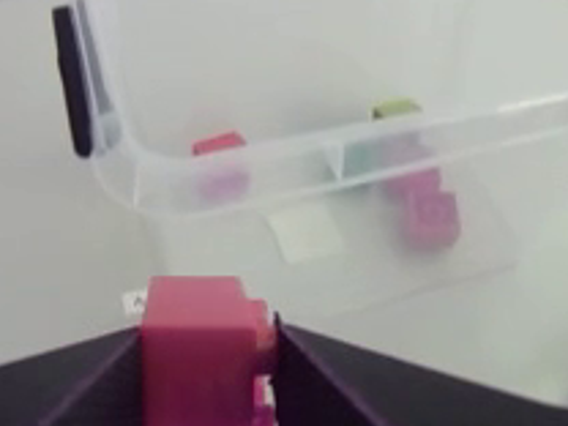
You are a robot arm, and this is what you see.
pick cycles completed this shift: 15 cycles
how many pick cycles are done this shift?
15 cycles are done this shift.
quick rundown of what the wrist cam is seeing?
The gripper's dark fingers are holding a reddish-pink block at the bottom of the view. Beyond it is a clear plastic bin on a pale surface, with a few colored blocks and a flat white square visible in or through it. The image is fairly blurry.
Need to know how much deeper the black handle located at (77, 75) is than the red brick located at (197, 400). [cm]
Around 11.8cm
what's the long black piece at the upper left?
It looks like a handle or latch on the side of the clear plastic bin.
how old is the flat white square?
Can't tell its age from the photo.
